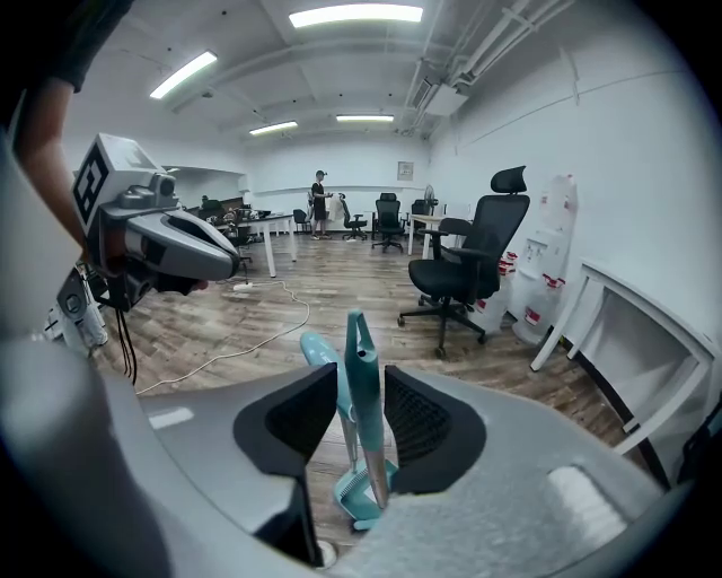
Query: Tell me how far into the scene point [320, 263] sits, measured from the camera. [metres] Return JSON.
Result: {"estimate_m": 2.596}
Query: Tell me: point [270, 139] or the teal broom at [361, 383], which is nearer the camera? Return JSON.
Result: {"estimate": "teal broom at [361, 383]"}
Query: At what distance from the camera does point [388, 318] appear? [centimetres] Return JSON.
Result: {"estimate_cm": 136.9}
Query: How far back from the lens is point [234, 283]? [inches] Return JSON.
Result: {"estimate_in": 73.8}
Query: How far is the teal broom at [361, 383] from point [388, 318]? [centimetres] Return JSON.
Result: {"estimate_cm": 130.9}
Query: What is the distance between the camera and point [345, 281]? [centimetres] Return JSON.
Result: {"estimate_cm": 200.1}
